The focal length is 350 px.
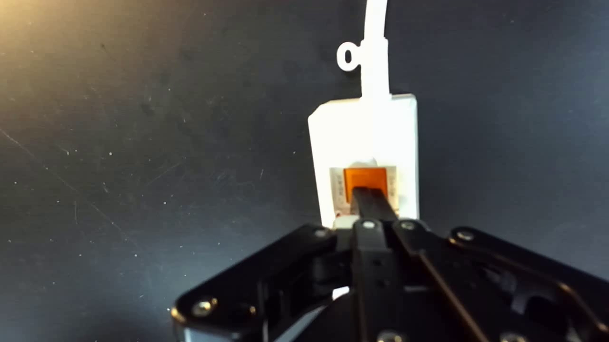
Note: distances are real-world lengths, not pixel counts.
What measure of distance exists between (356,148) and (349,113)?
0.02 meters

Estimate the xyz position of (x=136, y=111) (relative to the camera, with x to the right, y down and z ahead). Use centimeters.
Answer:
(-12.3, -4.4, 25.8)

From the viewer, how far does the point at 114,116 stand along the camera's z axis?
0.27 m

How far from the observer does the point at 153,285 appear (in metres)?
0.33

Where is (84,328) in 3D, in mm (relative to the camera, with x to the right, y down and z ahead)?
(-247, 177, 394)

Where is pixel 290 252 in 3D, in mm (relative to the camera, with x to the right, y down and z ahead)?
(-4, 25, 109)

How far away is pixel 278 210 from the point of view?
0.25 m

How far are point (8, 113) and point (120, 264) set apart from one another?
162 millimetres

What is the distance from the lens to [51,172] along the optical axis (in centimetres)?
31.2

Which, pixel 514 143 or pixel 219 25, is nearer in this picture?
pixel 514 143

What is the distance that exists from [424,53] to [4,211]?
1.376 feet

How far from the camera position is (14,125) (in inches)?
11.96

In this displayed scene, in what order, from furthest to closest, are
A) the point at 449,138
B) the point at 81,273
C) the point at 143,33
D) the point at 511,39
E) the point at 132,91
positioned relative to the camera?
the point at 81,273 → the point at 132,91 → the point at 143,33 → the point at 449,138 → the point at 511,39

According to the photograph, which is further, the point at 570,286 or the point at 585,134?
the point at 585,134

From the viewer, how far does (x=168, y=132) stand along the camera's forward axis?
257mm

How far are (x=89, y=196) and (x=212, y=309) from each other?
280mm

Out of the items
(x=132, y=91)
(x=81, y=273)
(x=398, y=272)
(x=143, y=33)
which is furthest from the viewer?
(x=81, y=273)

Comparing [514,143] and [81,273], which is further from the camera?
[81,273]

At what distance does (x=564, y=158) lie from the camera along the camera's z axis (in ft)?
0.60

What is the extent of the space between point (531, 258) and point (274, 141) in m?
0.16

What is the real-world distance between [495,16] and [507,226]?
11.6 centimetres

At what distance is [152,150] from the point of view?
26.8cm

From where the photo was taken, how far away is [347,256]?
0.12 meters
